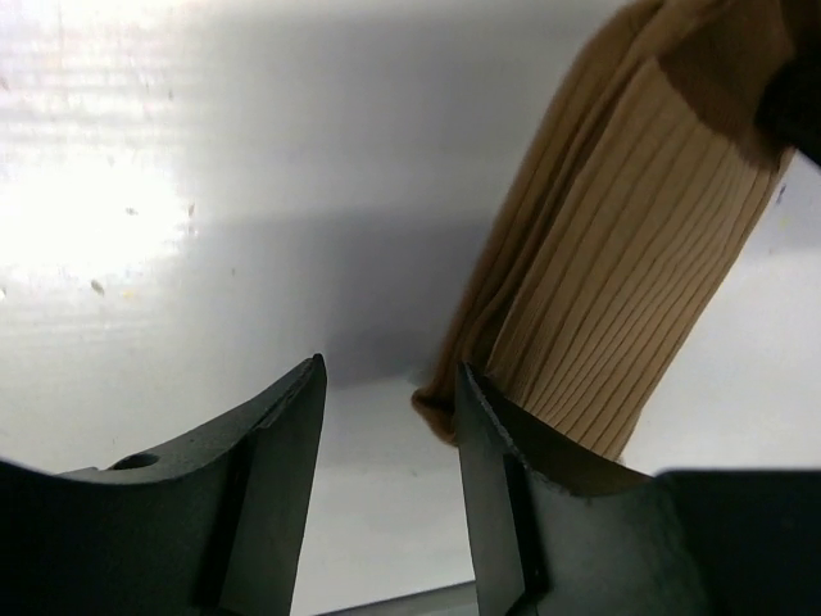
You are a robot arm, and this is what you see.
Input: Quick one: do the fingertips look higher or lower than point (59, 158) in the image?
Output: The fingertips are lower in the image.
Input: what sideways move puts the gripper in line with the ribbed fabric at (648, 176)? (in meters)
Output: Should be 0.076 meters to the right.
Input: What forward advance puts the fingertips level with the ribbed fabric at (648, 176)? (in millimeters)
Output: Roughly 43 millimeters ahead of the tips.
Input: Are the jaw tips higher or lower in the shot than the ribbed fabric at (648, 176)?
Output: In the shot, the jaw tips appear lower than the ribbed fabric at (648, 176).
